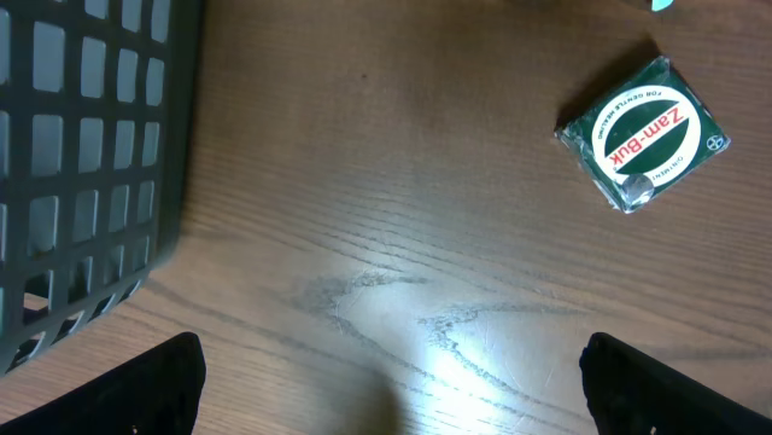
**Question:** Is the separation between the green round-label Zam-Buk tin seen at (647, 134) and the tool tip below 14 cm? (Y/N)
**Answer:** N

